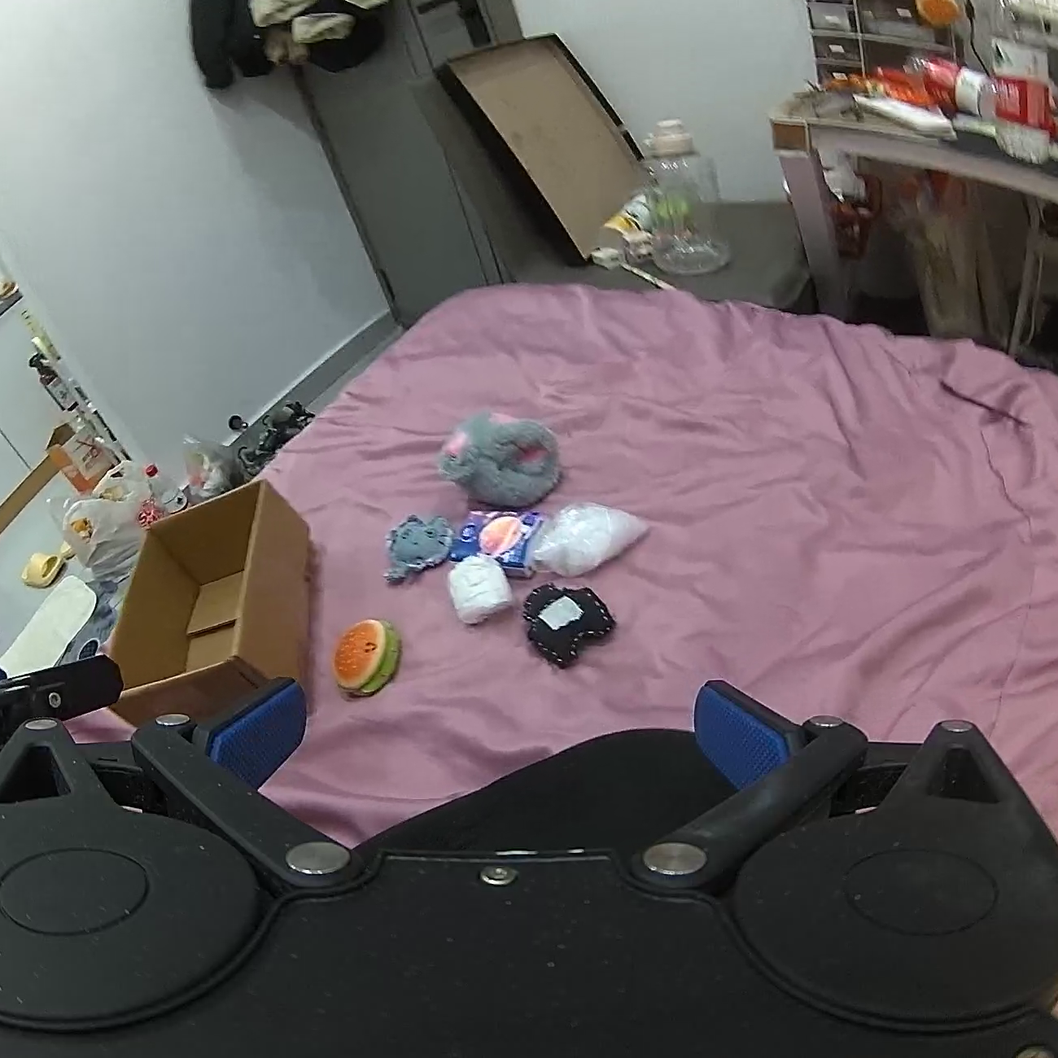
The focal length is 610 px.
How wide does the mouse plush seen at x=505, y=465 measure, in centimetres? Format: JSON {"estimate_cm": 10.3}
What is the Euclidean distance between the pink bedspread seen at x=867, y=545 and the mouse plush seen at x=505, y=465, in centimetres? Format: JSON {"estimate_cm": 29.4}
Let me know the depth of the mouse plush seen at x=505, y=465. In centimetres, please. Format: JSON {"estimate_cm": 49.9}
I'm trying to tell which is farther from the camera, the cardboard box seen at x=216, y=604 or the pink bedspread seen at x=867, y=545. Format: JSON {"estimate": "cardboard box"}
